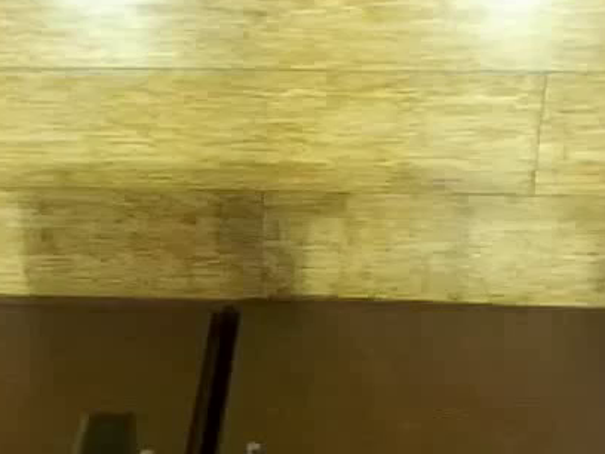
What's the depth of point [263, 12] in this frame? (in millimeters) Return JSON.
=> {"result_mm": 1176}
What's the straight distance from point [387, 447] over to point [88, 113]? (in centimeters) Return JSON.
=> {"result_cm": 51.2}
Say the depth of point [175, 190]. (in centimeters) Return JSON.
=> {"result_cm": 124.2}
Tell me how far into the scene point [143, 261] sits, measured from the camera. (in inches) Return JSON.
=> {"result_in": 50.1}
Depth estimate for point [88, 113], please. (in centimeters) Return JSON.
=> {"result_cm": 121.1}
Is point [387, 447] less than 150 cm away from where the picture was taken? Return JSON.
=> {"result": true}
